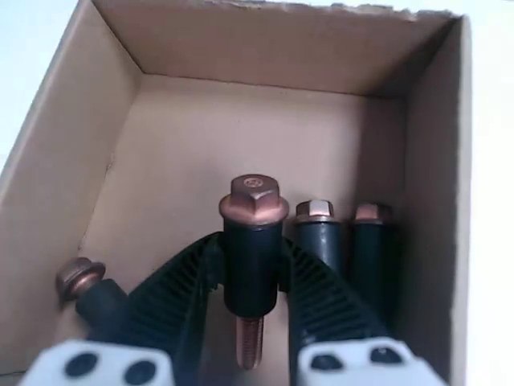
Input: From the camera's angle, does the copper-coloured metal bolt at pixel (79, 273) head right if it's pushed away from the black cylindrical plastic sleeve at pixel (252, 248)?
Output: no
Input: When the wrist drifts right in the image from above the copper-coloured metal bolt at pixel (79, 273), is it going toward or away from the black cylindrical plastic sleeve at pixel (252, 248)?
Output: toward
